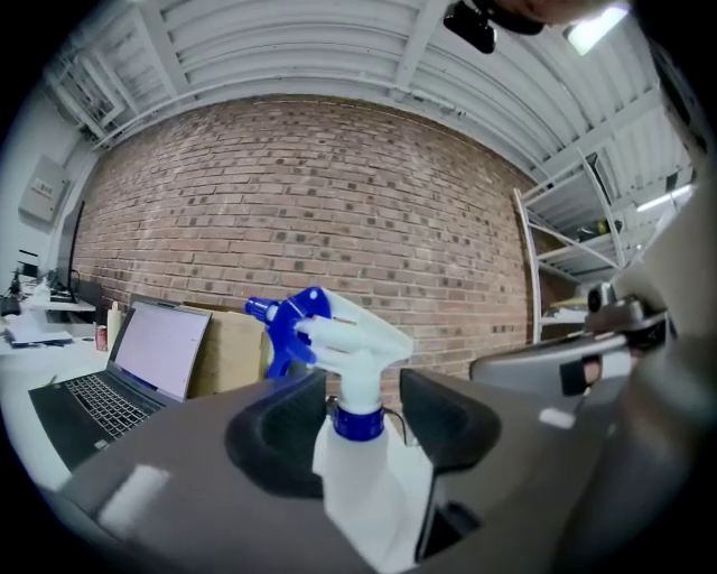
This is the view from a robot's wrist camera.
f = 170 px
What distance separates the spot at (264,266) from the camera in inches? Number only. 23.1
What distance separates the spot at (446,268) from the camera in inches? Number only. 28.8
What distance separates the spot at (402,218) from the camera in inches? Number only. 28.4
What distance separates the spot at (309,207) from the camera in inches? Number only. 25.4
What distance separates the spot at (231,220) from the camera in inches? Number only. 22.7
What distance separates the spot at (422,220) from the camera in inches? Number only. 29.2
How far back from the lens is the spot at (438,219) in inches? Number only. 30.0
